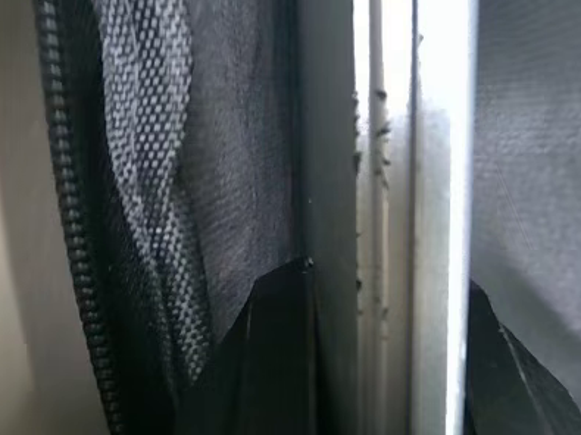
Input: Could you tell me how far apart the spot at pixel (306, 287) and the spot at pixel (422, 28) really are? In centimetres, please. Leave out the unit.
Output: 3.6
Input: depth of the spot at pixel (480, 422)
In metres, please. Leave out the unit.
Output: 0.061
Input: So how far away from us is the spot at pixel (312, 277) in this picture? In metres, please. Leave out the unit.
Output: 0.077
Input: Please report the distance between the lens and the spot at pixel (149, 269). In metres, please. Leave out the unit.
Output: 0.084
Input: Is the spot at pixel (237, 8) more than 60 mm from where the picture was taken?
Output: yep
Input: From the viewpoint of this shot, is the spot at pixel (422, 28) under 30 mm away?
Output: nope
